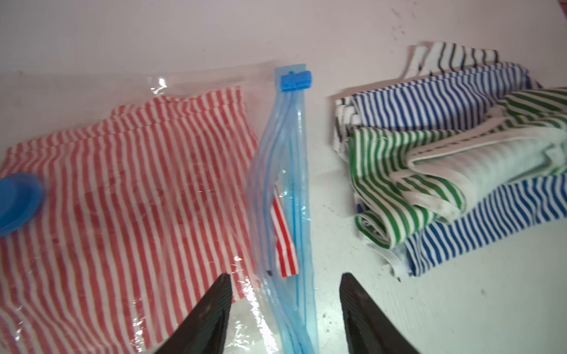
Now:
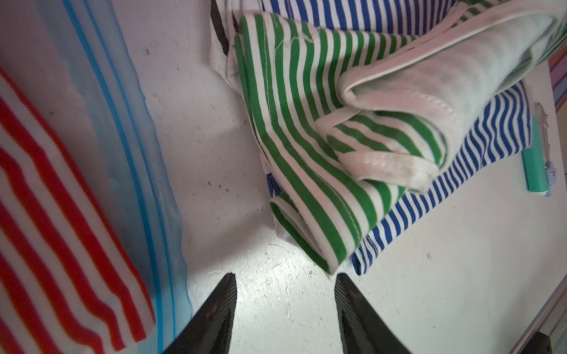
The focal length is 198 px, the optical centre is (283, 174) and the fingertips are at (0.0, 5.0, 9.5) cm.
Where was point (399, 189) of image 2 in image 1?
[433, 214]
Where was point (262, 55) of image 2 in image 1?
[361, 146]
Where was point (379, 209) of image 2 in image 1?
[421, 220]
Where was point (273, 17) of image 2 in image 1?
[367, 129]
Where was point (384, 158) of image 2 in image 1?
[426, 197]
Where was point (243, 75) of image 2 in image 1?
[350, 155]
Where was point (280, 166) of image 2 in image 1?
[367, 194]
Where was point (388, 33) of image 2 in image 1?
[440, 128]
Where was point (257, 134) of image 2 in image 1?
[355, 182]
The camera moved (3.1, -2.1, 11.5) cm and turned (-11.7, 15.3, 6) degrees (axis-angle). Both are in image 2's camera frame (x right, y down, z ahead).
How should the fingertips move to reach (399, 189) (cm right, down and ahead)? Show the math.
Match in image 1: (433, 214)
Lens distortion: small
Without the rotation = (433, 214) rotated by (11.7, -15.3, -6) degrees = (362, 159)
Disparity in x = 362 - 399 = -37 px
Pixels from centre = 362 - 283 = 79 px
Depth = (focal length * move right - pixels from centre * move ahead) / disparity = (198 * 3.1 - 79 * 11.5) / (-37) = (613.8 - 908.5) / (-37) = -294.7 / (-37) = 8.0 cm
Right of the camera = (x - centre x) * depth / focal length = (399 - 283) * 8.0 / 198 = 4.7 cm
Down from the camera = (y - centre y) * depth / focal length = (189 - 174) * 8.0 / 198 = 0.6 cm
From the fingertips = (right, down, depth) - fingertips = (4.7, 0.6, 8.0) - (0.0, 5.0, 9.5) = (4.7, -4.4, -1.5) cm
Between the fingers? no
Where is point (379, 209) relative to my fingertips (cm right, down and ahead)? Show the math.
Match in image 1: (421, 220)
Lens distortion: small, but non-square pixels can throw off triangulation
Depth ≈ 8.8 cm
Right of the camera = (x - centre x) * depth / focal length = (379 - 283) * 8.8 / 198 = 4.3 cm
Down from the camera = (y - centre y) * depth / focal length = (209 - 174) * 8.8 / 198 = 1.6 cm
From the fingertips = (right, down, depth) - fingertips = (4.3, 1.6, 8.8) - (0.0, 5.0, 9.5) = (4.3, -3.4, -0.7) cm
Between the fingers? no
